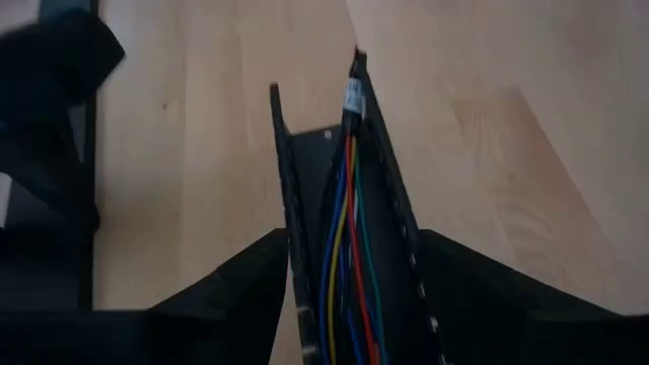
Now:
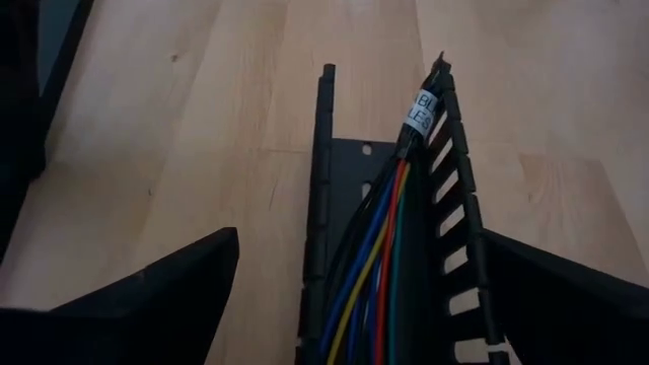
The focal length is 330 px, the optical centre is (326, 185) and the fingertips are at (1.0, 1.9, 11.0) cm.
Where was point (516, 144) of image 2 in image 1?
[448, 93]
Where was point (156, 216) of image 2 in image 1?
[187, 229]
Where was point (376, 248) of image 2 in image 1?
[344, 213]
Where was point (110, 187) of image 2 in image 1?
[148, 218]
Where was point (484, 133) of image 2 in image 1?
[419, 93]
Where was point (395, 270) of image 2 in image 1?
[364, 227]
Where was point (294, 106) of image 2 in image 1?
[265, 117]
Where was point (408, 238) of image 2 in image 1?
[370, 194]
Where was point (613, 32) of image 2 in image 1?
out of view
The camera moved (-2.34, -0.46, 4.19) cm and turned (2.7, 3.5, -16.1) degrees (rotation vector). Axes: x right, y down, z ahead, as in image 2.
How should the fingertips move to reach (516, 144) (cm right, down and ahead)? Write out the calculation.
In image 1: (448, 93)
Lens distortion: small
Without the rotation = (448, 93) rotated by (-2.7, -3.5, 16.1) degrees = (443, 145)
Shift in x = 443 - 516 = -73 px
Pixels from centre = 443 - 326 = 117 px
Depth = (focal length * move right - pixels from centre * move ahead) / shift = (330 * (-2.34) - 117 * 4.19) / (-73) = (-772.2 - 490.23) / (-73) = -1262.43 / (-73) = 17.3 cm
Right of the camera = (x - centre x) * depth / focal length = (516 - 326) * 17.3 / 330 = 10.0 cm
Down from the camera = (y - centre y) * depth / focal length = (144 - 185) * 17.3 / 330 = -2.1 cm
Offset = (right, down, depth) - fingertips = (10.0, -2.1, 17.3) - (1.0, 1.9, 11.0) = (9.0, -4.0, 6.3) cm
Is that point where the fingertips would close? no
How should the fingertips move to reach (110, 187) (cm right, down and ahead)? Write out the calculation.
In image 1: (148, 218)
Lens distortion: small
Without the rotation = (148, 218) rotated by (-2.7, -3.5, 16.1) degrees = (116, 179)
Shift in y = 179 - 187 = -8 px, too small to triangulate
Depth by eye: about 14.2 cm
Right of the camera: about -9.5 cm
Down from the camera: about 0.1 cm
Offset = (right, down, depth) - fingertips = (-9.5, 0.1, 14.2) - (1.0, 1.9, 11.0) = (-10.5, -1.8, 3.2) cm
Is that point where the fingertips would close? no
